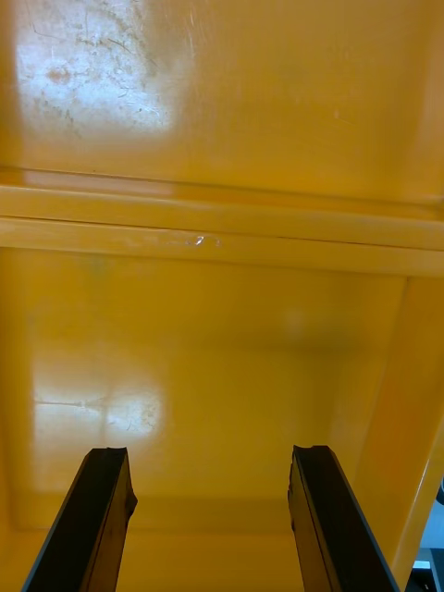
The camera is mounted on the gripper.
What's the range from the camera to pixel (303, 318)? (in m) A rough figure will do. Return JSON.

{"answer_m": 0.27}

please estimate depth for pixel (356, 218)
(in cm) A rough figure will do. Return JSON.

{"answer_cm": 19}

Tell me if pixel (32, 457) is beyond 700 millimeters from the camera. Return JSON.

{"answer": false}

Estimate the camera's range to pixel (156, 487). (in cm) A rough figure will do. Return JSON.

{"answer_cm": 31}

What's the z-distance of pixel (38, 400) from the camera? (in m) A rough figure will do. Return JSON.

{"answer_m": 0.28}

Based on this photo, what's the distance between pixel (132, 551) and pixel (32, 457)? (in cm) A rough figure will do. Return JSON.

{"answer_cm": 12}

